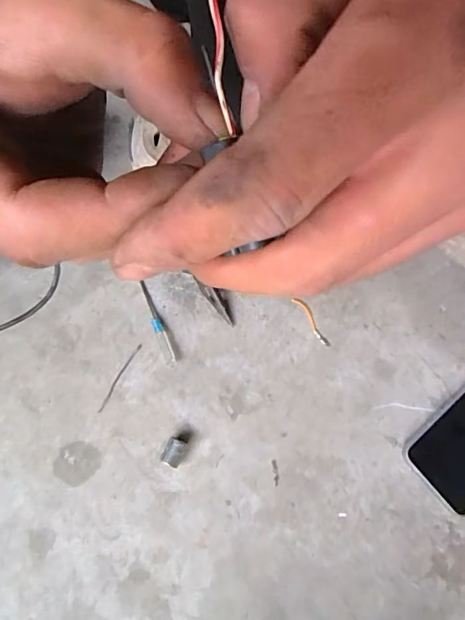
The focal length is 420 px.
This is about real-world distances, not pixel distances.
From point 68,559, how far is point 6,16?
0.419 metres

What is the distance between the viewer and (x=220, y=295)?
44.0cm

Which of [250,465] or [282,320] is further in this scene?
[282,320]

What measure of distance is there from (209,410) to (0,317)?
0.237 metres

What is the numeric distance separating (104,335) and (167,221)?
1.217ft

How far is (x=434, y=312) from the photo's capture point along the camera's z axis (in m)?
0.456

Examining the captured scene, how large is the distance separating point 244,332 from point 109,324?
5.59 inches

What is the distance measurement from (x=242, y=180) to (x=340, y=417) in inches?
15.00

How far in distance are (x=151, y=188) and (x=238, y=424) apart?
348mm

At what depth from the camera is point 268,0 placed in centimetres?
9.1

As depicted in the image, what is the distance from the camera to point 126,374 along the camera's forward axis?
0.429 metres

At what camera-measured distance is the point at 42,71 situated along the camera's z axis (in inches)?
4.35

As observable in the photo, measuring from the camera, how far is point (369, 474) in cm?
40.8

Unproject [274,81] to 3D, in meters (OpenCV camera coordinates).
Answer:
(0.010, -0.054, 0.099)

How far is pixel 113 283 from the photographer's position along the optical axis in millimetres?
456

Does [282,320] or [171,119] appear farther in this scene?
[282,320]

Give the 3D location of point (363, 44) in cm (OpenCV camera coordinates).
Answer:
(2.2, -4.5, 7.1)

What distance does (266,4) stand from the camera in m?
0.091

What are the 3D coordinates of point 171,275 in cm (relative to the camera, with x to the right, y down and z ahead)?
(-6.7, -3.7, 45.8)

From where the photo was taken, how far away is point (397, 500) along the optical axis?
15.79 inches
